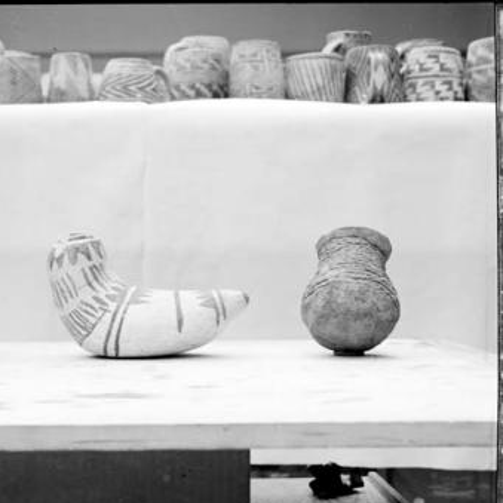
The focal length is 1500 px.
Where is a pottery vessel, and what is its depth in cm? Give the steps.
Pixel: (131, 306)
Endpoints: (49, 281), (218, 333)
Apparent size = sqrt((218 - 49)^2 + (333 - 281)^2) = 177 px
Physical size: about 21.7 cm
Distance = focal length * physical size / apparent size = 1500 * 21.7 / 177 = 183.9 cm
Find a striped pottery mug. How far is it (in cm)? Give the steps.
Pixel: (134, 82)
Endpoints: (101, 79), (169, 85)
Apparent size = sqrt((169 - 101)^2 + (85 - 79)^2) = 68 px
Physical size: about 10.5 cm
Distance = focal length * physical size / apparent size = 1500 * 10.5 / 68 = 231.6 cm
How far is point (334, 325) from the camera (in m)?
1.84
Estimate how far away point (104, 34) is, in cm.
250.4
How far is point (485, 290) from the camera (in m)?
2.25
